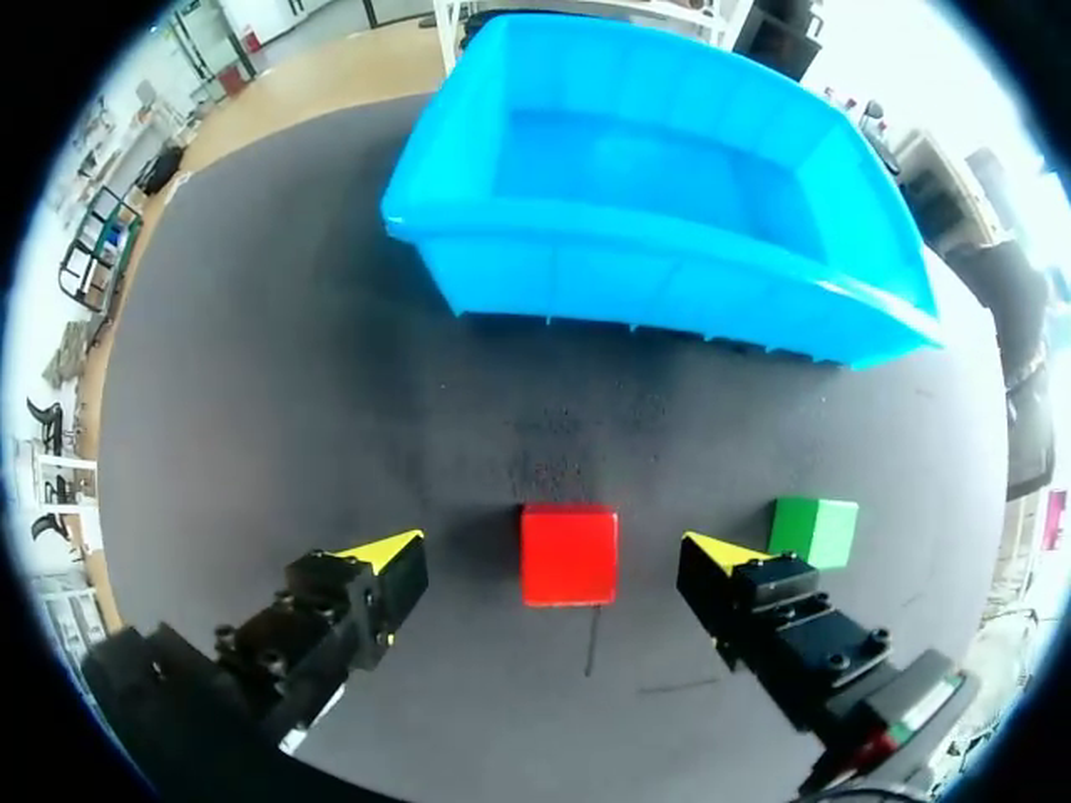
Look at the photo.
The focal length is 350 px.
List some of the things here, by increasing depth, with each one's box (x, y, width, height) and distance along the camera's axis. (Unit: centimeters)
- red cube: [520, 504, 97, 103]; 9.8 cm
- green block: [768, 497, 90, 72]; 10.3 cm

